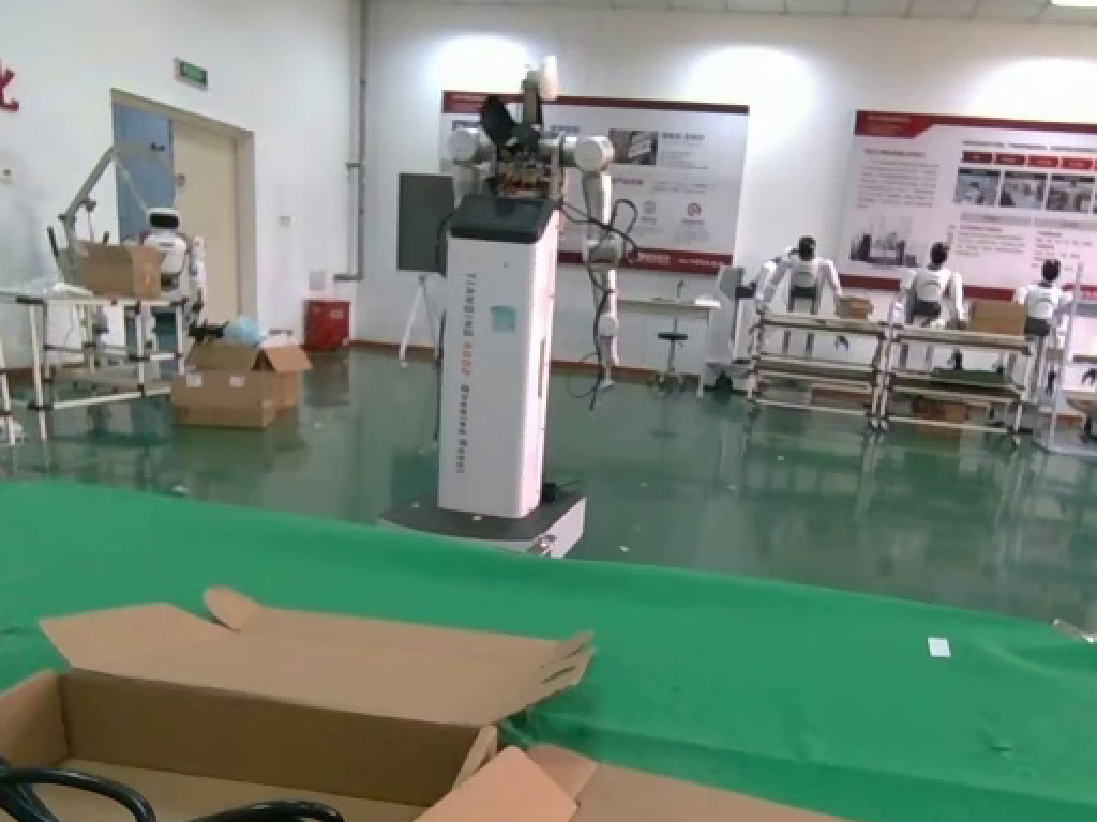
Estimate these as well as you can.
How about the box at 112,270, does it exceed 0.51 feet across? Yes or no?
Yes.
